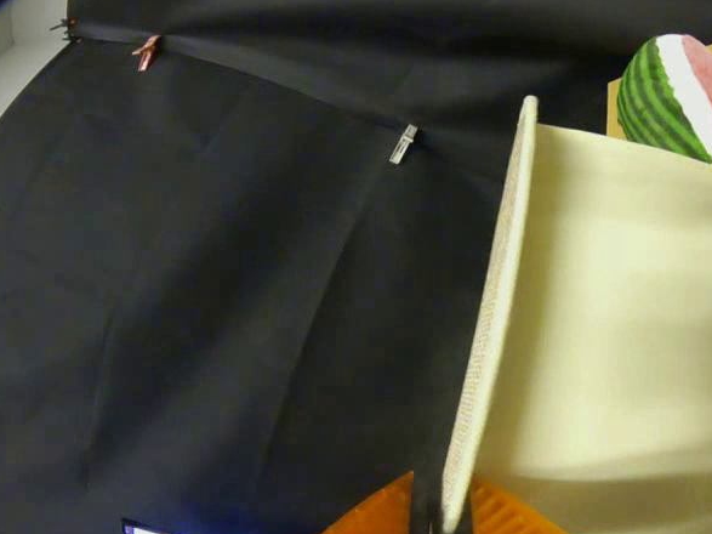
**Give me the depth of the cloth wall at x=166, y=262.**
0.669 meters

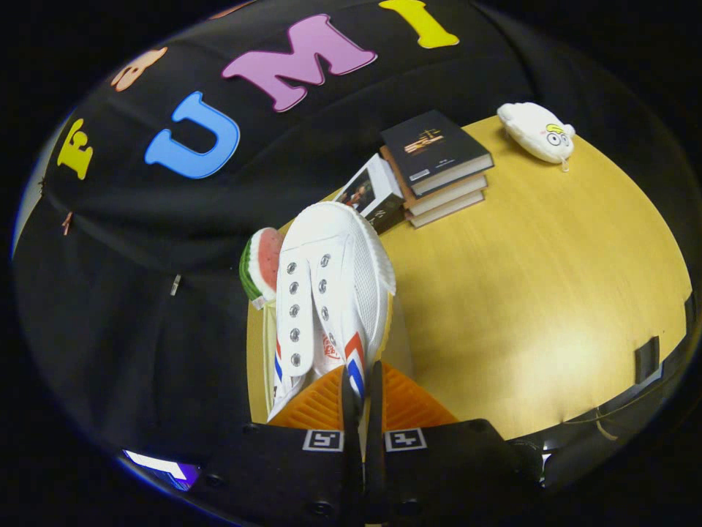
**Give me the depth of the bench at x=534, y=293.**
0.293 meters

